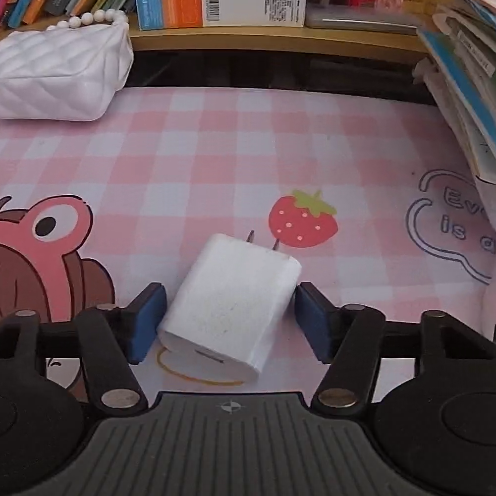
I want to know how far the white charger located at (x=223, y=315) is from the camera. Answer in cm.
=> 13 centimeters
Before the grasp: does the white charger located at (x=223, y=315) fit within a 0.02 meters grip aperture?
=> No
